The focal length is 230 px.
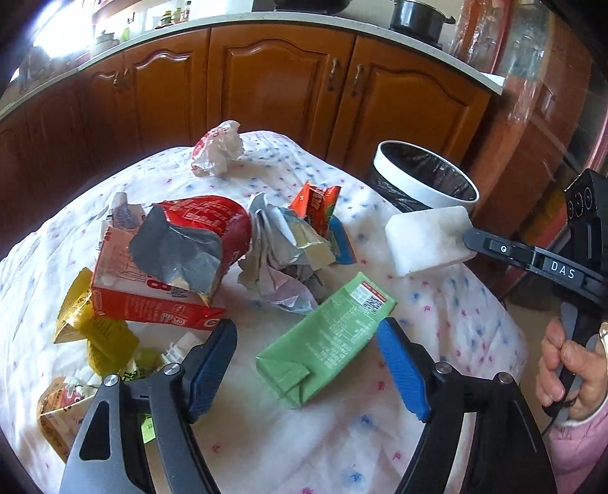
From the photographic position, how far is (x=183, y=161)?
0.290m

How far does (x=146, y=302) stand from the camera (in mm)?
109

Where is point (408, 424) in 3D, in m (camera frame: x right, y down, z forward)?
(0.072, 0.118, 0.125)

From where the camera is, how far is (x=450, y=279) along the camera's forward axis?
22.1 cm

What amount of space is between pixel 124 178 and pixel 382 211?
0.356 meters

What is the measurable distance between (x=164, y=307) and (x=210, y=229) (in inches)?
2.34

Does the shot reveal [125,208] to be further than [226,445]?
Yes

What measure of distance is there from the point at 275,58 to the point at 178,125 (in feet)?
1.551

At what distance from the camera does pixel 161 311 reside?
0.119 m

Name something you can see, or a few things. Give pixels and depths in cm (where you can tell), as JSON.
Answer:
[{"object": "orange snack packet", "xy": [317, 205], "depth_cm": 18.8}, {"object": "balled white plastic bag", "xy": [219, 148], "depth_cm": 24.0}, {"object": "torn red carton", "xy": [152, 293], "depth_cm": 11.0}, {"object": "flowered tablecloth", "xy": [342, 437], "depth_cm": 11.8}, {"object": "yellow packet", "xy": [95, 331]}, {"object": "bin", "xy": [426, 198], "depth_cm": 29.1}]

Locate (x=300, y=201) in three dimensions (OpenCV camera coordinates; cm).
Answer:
(-0.5, -4.7, 19.3)

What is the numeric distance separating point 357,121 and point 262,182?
0.533 meters

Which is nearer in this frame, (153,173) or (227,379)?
(227,379)

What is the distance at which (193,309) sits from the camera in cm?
12.8

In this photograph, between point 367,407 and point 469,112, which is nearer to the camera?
point 367,407

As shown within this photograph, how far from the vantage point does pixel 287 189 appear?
275 millimetres

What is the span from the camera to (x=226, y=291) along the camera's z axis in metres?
0.175

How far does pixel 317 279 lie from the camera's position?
0.561 ft
